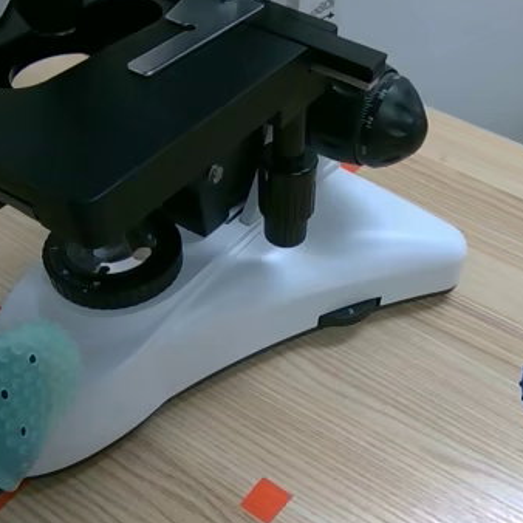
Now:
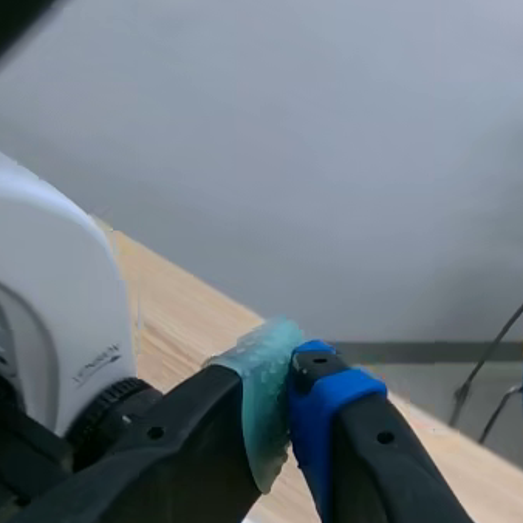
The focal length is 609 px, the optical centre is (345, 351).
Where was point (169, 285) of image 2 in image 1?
hidden
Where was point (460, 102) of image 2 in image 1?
out of view
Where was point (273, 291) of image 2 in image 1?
hidden
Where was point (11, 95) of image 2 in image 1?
out of view
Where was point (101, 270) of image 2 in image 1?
out of view
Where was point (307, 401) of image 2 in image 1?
on the gripper
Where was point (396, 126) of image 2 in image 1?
out of view
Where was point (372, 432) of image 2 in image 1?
on the gripper
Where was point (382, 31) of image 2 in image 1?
out of view
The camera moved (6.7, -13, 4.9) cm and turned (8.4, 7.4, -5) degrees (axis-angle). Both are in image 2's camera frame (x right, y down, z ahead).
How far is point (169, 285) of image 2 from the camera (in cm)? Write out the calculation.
Same point in image 1: hidden, so can't triangulate
Depth ≈ 57.2 cm
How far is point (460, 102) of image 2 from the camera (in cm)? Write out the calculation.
Same point in image 1: out of view, so can't triangulate
Depth ≈ 123.6 cm
